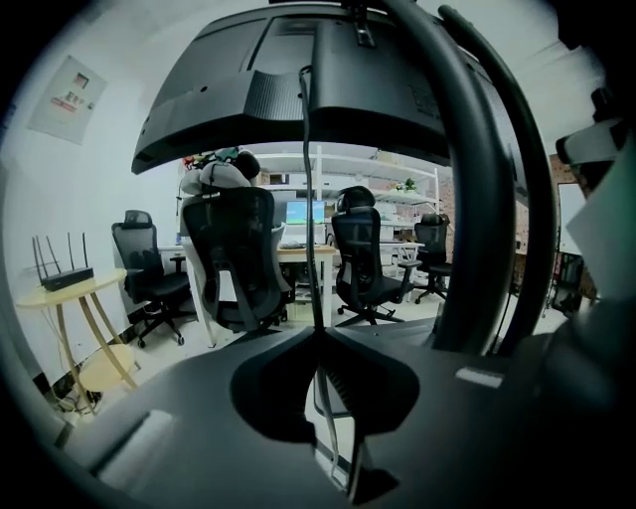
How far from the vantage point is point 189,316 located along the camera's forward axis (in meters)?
1.329

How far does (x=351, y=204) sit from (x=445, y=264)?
1.460 meters

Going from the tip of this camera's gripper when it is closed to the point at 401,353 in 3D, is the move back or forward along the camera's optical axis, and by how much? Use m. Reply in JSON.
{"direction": "back", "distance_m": 0.052}

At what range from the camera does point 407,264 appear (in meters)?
0.849

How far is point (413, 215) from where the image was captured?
1870 millimetres

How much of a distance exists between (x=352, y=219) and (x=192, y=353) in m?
1.613

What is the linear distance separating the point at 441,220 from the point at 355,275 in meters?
1.384

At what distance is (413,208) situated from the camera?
1862mm

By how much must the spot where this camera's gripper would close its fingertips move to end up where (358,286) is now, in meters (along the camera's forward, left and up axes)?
(0.785, -0.239, -0.144)

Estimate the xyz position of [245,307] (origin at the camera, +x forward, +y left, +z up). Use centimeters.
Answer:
(69.9, 37.0, -27.1)

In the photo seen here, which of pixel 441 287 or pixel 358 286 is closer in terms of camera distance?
pixel 358 286

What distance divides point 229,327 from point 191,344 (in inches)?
29.35

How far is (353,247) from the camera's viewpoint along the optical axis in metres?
0.916

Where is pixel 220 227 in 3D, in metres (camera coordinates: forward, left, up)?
(0.593, 0.438, 0.124)

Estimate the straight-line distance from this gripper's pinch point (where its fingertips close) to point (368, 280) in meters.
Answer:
0.830

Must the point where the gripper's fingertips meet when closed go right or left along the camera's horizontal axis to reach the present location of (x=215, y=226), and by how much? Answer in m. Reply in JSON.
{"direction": "left", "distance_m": 0.471}

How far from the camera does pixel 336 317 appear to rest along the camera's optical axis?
4.469ft

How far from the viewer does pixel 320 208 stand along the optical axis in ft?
4.524

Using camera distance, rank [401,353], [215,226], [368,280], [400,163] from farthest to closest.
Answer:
1. [400,163]
2. [368,280]
3. [215,226]
4. [401,353]

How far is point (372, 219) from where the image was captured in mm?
757

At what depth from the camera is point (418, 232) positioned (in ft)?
5.388

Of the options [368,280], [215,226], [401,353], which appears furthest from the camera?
[368,280]

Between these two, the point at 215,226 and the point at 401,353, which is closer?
the point at 401,353

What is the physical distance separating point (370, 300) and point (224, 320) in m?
0.872

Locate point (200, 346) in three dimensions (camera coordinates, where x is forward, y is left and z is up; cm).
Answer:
(97.0, 101.6, -79.1)

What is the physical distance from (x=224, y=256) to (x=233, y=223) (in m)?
0.173

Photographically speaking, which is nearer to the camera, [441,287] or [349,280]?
[349,280]
